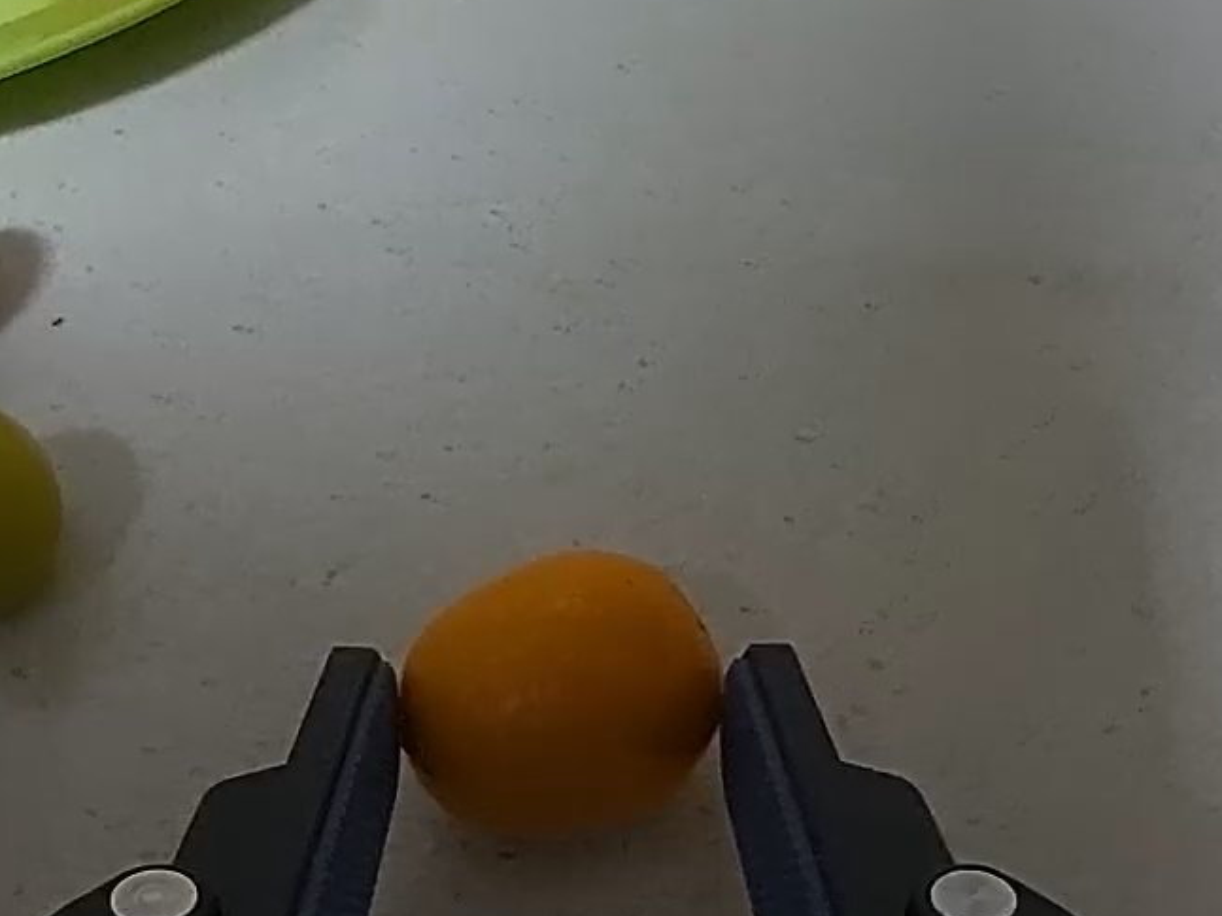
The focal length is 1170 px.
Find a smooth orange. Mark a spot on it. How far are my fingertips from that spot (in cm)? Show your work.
Where the fingertips would meet: at (567, 685), depth ≈ 12.9 cm
Smooth orange: at (558, 711), depth ≈ 11.4 cm
Forward = object depth − fingertip depth = 11.4 − 12.9 = -1.5 cm
Right of the fingertips ≈ -0.1 cm
Down from the fingertips ≈ -0.2 cm
Straight-line distance = √(forward² + right² + down²) = √((-1.5)² + (-0.1)² + (-0.2)²) = 1.5 cm
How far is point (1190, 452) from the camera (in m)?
0.168
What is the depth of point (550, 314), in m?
0.187
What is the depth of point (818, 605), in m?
0.153
